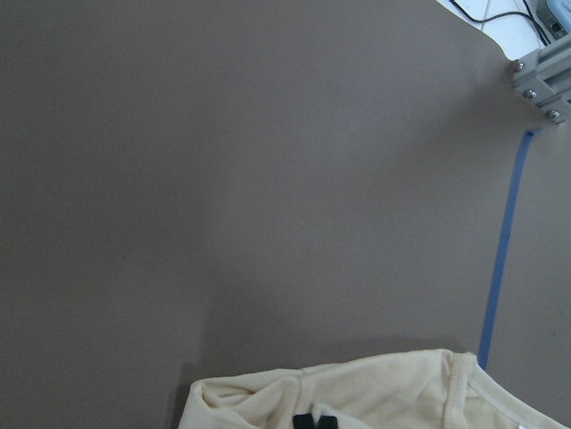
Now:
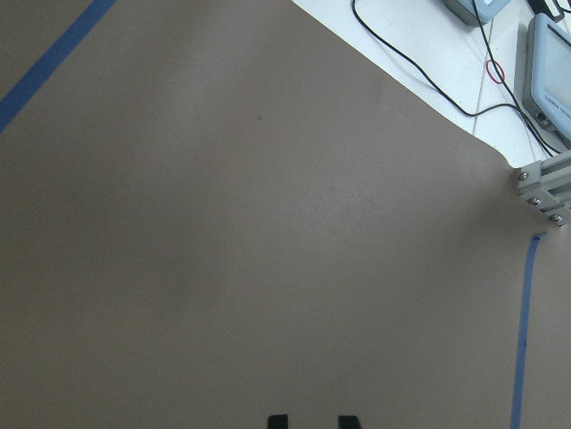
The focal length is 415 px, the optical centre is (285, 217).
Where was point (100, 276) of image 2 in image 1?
[54, 128]
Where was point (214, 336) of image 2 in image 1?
[174, 196]
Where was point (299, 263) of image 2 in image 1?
[266, 135]
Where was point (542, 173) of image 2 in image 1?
[539, 62]
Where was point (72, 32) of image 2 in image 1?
out of view
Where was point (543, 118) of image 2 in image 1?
[558, 29]
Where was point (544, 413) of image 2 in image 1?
[523, 303]
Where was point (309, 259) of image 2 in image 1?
[277, 132]
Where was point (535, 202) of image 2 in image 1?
[531, 95]
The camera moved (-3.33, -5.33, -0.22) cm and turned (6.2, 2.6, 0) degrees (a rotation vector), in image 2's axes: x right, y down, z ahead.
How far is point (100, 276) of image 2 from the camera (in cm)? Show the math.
Match in image 1: (54, 128)
Lens distortion: small
With the camera's turn undone = (54, 128) rotated by (-6.2, -2.6, 0) degrees = (33, 172)
Shift in y = 172 − 276 = -104 px
Pixels from centre = 172 − 217 = -45 px
Depth = (focal length × move down − pixels from centre × move ahead) / shift = (415 × (-5.33) − (-45) × (-0.22)) / (-104) = (-2211.95 − 9.9) / (-104) = -2221.85 / (-104) = 21.4 cm
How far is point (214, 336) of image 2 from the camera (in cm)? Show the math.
Match in image 1: (174, 196)
Lens distortion: small
With the camera's turn undone = (174, 196) rotated by (-6.2, -2.6, 0) degrees = (153, 241)
Shift in y = 241 − 336 = -95 px
Pixels from centre = 241 − 217 = 24 px
Depth = (focal length × move down − pixels from centre × move ahead) / shift = (415 × (-5.33) − 24 × (-0.22)) / (-95) = (-2211.95 − (-5.28)) / (-95) = -2206.67 / (-95) = 23.2 cm
